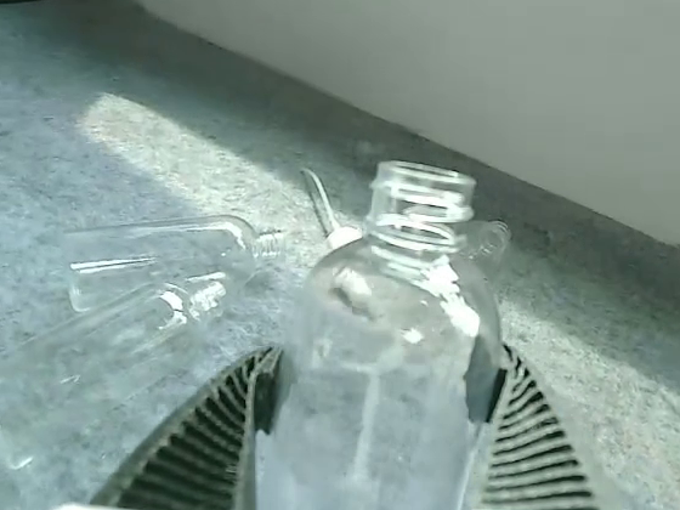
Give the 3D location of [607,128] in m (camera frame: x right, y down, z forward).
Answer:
(0.211, -0.100, 0.422)

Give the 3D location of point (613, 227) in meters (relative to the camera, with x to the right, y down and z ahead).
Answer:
(0.223, -0.022, 0.437)

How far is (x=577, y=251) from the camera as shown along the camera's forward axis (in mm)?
401

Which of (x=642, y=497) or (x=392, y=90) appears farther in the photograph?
(x=392, y=90)

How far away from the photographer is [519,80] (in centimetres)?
44.8

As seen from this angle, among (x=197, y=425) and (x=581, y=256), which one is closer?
(x=197, y=425)

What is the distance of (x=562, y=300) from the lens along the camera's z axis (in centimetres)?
35.2

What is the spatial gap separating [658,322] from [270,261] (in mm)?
254

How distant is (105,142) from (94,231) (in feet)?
0.367

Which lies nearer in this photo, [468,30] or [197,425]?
[197,425]

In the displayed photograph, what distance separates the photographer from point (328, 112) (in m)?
0.529

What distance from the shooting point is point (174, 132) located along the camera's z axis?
0.449m

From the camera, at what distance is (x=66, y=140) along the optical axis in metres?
0.414

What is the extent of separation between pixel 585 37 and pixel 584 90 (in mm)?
39

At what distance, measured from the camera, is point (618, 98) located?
409 mm

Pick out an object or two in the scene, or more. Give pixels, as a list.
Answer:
- clear bottle (390, 358)

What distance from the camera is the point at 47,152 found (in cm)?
39.7

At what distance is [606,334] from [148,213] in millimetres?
298
